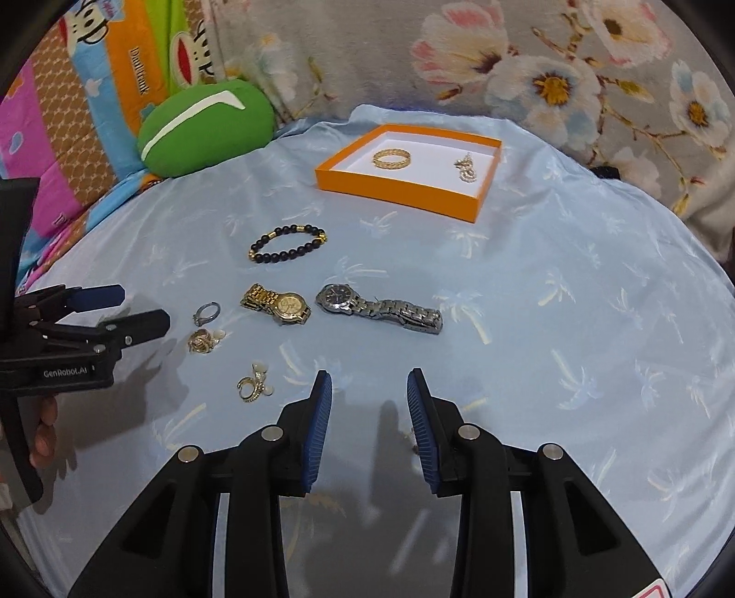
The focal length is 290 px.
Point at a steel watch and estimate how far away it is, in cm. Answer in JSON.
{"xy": [335, 297], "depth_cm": 19.6}
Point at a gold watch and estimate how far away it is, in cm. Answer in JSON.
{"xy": [287, 308], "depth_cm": 18.8}
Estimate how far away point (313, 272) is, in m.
0.23
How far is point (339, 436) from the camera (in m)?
0.14
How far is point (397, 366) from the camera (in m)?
0.17
